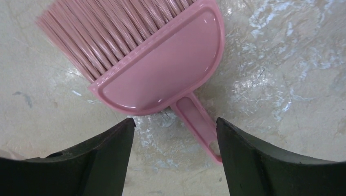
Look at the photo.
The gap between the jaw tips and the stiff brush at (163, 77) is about 5 cm.
